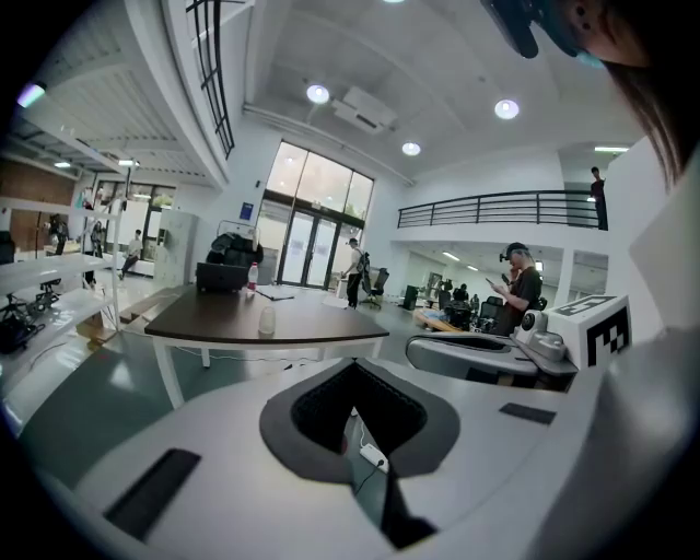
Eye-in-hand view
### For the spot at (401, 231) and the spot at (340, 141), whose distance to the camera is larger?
Of the two, the spot at (401, 231) and the spot at (340, 141), the farther is the spot at (401, 231).

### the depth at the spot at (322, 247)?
Looking through the camera, the spot at (322, 247) is about 520 centimeters away.

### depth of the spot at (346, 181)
The estimated depth of the spot at (346, 181) from the camera is 515 centimeters.

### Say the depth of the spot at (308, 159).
The distance from the camera to the spot at (308, 159) is 446 centimeters.

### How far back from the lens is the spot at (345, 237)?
The depth of the spot at (345, 237) is 546 centimeters.

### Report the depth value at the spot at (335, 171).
The distance from the camera to the spot at (335, 171) comes out to 493 centimeters.

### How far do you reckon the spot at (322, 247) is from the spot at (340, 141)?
Measured point to point, the spot at (322, 247) and the spot at (340, 141) are 333 centimeters apart.

